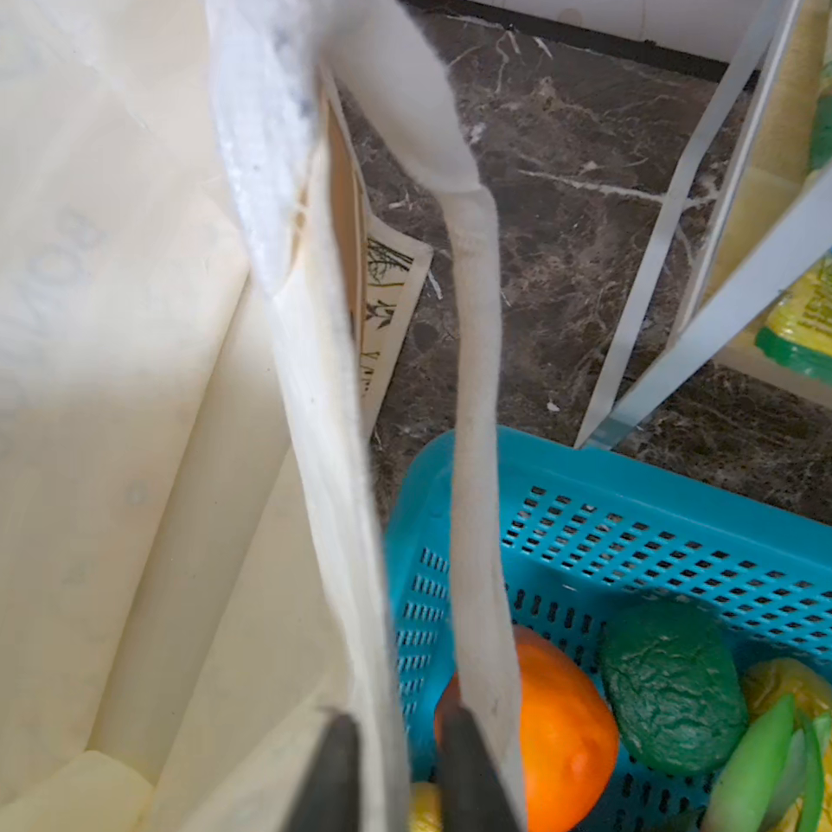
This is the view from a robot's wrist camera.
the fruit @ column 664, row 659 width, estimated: 5.1 centimetres
